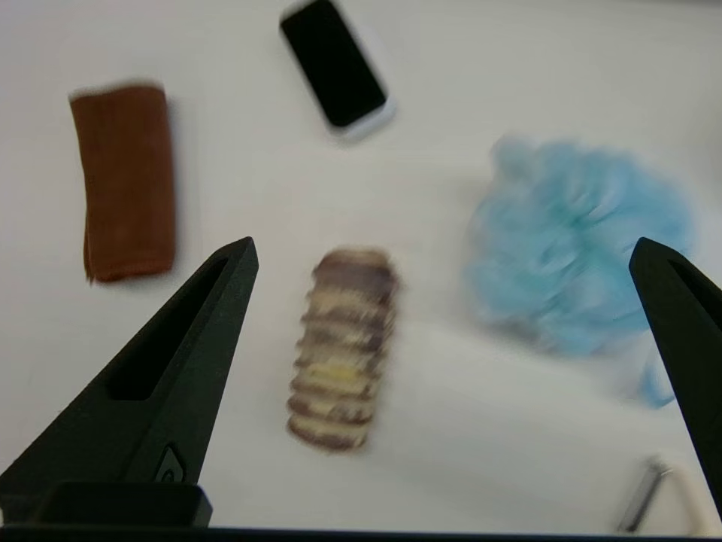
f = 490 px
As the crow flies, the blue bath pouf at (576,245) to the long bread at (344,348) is 18 centimeters.
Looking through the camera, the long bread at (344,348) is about 36 centimeters away.
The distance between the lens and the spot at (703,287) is 10 centimeters.
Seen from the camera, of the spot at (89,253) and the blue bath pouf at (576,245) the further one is the spot at (89,253).
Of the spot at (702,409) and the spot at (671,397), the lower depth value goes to the spot at (702,409).
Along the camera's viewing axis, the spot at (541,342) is 37 centimeters out.
